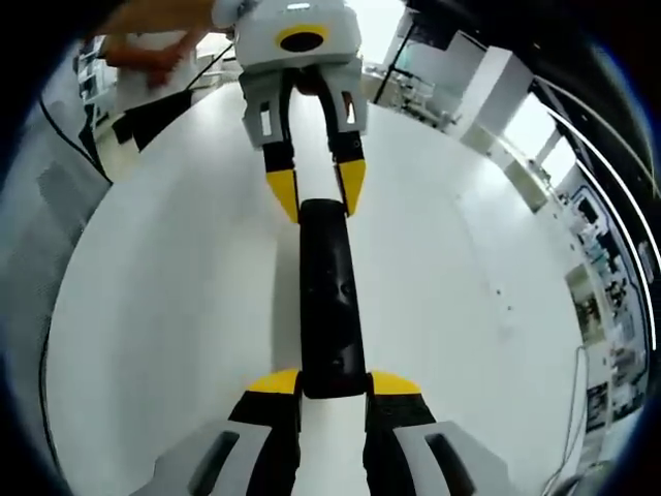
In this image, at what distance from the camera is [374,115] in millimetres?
516

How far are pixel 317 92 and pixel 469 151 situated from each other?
827 millimetres

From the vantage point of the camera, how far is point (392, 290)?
0.212m

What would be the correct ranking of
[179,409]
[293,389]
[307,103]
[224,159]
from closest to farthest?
[293,389]
[179,409]
[224,159]
[307,103]

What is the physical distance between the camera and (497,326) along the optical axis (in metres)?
0.226

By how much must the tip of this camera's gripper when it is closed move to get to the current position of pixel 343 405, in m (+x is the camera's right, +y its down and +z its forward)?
(-0.002, 0.054, 0.018)

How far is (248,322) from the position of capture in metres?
0.162

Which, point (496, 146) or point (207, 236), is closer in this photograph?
point (207, 236)

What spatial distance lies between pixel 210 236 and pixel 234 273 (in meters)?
0.052

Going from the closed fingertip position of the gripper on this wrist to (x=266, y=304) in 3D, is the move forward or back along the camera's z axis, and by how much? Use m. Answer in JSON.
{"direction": "forward", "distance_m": 0.046}

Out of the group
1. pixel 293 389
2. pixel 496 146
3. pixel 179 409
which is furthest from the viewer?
pixel 496 146

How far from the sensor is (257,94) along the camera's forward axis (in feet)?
0.384

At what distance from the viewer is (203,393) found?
0.403ft

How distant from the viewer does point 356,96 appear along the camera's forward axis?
0.410 ft

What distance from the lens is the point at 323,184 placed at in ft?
0.893

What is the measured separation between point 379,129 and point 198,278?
501 millimetres

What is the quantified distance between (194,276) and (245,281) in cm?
4.9

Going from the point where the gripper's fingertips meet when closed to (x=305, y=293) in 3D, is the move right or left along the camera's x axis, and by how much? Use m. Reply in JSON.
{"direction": "left", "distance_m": 0.028}

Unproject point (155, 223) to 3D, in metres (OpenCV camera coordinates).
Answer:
(-0.195, -0.047, 0.181)

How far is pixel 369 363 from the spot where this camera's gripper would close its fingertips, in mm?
53

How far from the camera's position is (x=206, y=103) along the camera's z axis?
1.223 feet

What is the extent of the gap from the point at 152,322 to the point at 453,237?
1.249 ft

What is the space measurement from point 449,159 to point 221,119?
1.871ft

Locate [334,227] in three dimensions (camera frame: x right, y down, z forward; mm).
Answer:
(2, -28, 157)

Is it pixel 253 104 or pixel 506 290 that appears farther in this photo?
pixel 506 290

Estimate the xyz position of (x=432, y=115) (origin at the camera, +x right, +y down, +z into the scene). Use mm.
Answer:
(1346, -2021, 2188)
